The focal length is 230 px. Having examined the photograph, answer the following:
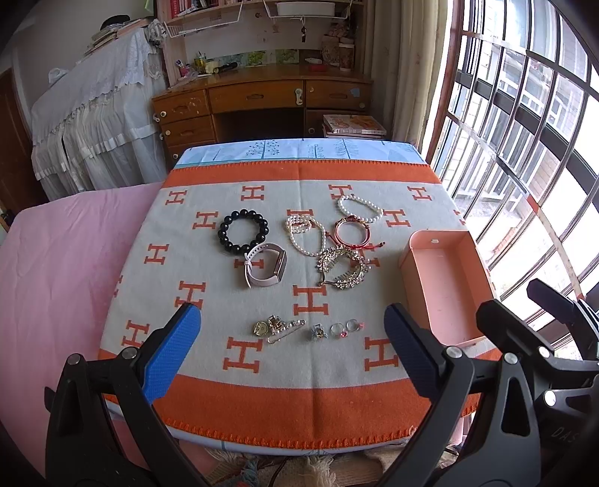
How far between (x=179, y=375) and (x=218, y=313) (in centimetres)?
10.6

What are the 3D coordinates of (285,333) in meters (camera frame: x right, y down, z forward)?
(-0.010, 0.125, 0.271)

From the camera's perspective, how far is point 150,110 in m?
1.04

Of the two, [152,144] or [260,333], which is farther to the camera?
[152,144]

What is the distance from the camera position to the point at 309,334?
0.27 meters

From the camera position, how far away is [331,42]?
1.05 meters

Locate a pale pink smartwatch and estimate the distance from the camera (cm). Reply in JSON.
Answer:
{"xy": [264, 270], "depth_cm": 33.3}

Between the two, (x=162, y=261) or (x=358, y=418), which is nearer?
(x=358, y=418)

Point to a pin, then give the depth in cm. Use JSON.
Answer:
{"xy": [276, 327], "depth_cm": 27.6}

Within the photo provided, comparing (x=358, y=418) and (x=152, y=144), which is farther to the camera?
(x=152, y=144)

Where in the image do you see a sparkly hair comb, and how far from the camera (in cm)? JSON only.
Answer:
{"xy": [342, 268], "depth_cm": 32.9}

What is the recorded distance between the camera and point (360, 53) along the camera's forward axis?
1.03 metres

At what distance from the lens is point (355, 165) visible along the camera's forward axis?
501 mm

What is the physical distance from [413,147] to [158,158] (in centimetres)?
142.5

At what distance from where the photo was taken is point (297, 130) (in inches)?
48.78

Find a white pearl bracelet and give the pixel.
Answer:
[360,208]

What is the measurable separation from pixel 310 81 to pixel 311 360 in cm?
113.6

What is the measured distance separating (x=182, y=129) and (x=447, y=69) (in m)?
1.37

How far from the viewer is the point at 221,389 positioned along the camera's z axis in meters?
0.22

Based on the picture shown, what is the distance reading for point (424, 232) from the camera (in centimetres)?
30.8

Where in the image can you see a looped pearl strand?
(304, 235)

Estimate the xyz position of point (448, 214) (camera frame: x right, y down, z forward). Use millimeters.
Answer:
(318, -41, 393)

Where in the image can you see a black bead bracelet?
(243, 231)
